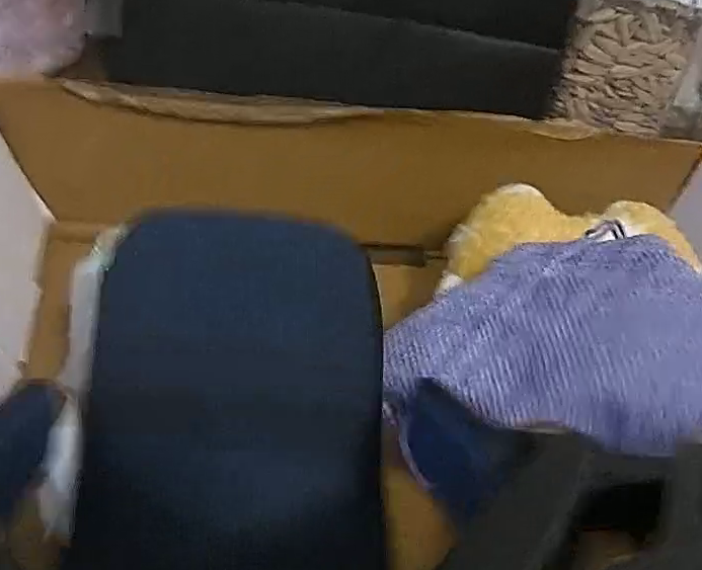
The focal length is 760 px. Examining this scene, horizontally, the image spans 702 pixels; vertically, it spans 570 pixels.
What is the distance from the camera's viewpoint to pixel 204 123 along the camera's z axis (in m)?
0.272

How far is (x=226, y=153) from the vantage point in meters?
0.283

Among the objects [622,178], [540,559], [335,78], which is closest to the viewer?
[540,559]

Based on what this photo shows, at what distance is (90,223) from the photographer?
0.950ft

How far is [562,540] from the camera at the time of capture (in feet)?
0.259

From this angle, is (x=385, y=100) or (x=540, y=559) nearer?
(x=540, y=559)

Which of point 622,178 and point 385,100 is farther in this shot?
point 385,100

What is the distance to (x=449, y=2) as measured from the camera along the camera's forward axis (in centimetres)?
39.8

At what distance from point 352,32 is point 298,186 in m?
0.144

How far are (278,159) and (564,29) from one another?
0.734ft

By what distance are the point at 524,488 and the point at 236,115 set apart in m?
0.213

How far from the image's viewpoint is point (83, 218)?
11.33 inches

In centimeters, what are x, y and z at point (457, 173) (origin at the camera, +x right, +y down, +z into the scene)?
(4.4, -4.5, 30.8)

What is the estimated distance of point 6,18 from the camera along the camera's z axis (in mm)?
366

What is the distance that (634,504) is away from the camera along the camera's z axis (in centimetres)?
9.1

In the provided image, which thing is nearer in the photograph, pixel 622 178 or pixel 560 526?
pixel 560 526

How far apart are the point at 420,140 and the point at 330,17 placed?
0.138 meters

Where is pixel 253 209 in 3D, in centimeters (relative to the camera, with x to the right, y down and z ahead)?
(-3.9, -3.0, 30.2)

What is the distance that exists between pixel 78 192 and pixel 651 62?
0.362m

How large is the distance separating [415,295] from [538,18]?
0.201 m

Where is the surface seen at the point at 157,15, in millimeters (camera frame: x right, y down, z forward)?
(-101, -143, 375)

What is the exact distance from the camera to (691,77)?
460mm

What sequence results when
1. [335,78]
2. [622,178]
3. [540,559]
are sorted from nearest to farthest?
[540,559] → [622,178] → [335,78]
